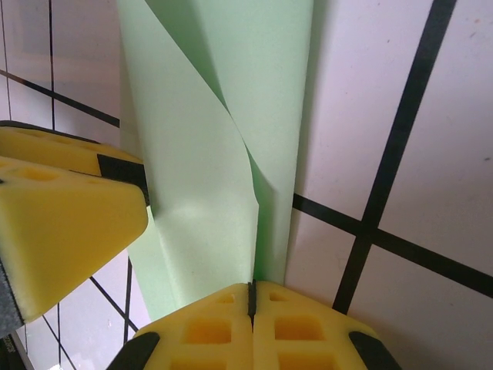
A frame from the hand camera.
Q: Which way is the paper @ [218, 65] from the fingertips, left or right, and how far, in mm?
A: left by 10 millimeters
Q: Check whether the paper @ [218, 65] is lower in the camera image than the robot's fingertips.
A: no
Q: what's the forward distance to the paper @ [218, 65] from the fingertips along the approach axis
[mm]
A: 29 millimeters
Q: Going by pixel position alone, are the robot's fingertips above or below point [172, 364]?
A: above
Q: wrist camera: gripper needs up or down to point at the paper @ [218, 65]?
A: up
